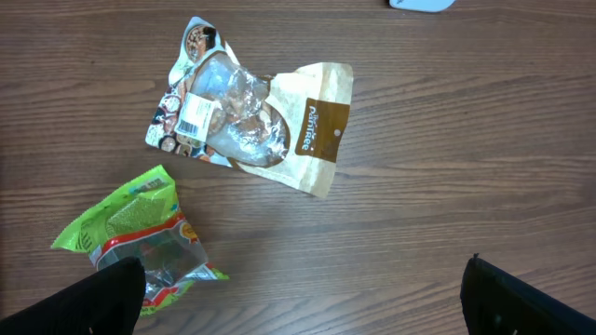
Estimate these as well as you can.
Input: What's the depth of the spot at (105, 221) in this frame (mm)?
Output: The camera is 297 mm from the spot at (105, 221).
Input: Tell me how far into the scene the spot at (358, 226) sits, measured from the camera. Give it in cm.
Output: 39.7 cm from the camera.
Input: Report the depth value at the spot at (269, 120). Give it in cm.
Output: It's 35.6 cm away.
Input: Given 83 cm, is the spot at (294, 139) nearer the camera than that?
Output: yes
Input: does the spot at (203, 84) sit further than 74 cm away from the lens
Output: no
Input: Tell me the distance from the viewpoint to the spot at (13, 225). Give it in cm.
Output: I'd estimate 33.7 cm.
